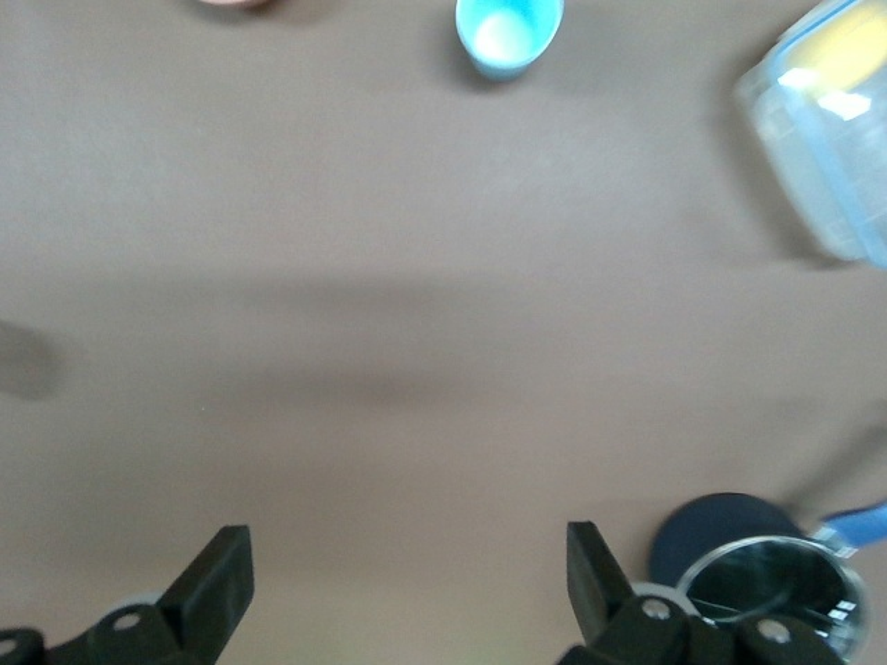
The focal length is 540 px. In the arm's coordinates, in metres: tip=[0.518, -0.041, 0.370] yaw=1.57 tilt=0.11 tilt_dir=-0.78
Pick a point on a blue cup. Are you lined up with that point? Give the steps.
Blue cup: at (503, 33)
Where the gripper would land: (462, 321)
Offset right in the picture ≈ 0.039 m
Offset up in the picture ≈ 0.255 m
Picture right, in the arm's axes = (cos(yaw), sin(yaw)) = (cos(1.57), sin(1.57)) = (0.001, 1.000)
Picture up, in the arm's axes = (-sin(yaw), cos(yaw)) = (-1.000, 0.001)
Move = offset right × picture right + offset up × picture up = 0.039 × (0.001, 1.000) + 0.255 × (-1.000, 0.001) = (-0.255, 0.039) m
Goal = tip + move = (0.518, -0.041) + (-0.255, 0.039) = (0.263, -0.002) m
Length of the move = √((-0.255)² + 0.039²) = 0.258 m
Lined up (within 0.02 m)? 0.258 ≥ 0.02, so no
